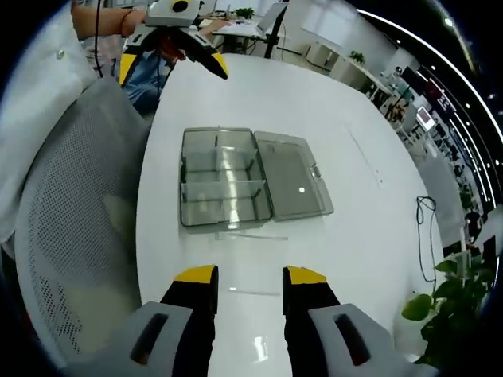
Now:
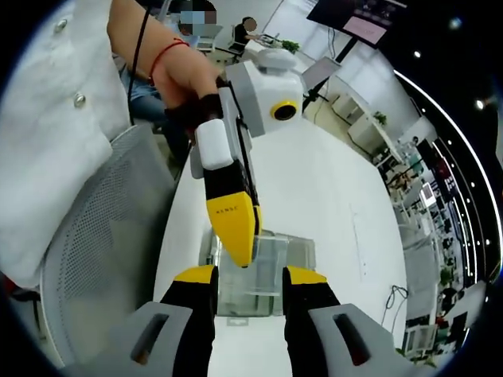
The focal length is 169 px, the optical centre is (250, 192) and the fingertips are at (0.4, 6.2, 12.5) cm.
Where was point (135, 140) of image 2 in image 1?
[102, 88]
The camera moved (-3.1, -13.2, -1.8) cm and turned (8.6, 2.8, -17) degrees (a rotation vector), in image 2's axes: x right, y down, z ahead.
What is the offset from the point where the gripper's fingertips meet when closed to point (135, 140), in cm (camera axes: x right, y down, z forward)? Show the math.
Match in image 1: (102, 88)
Lens distortion: too large to triangulate
Depth ≈ 18.5 cm
Right of the camera ≈ -15.7 cm
Down from the camera ≈ -7.2 cm
From the fingertips = (right, down, depth) − fingertips = (-15.7, -7.2, 18.5) − (0.4, 6.2, 12.5) = (-16.1, -13.4, 6.0) cm
Would the fingertips close on that exact spot? no
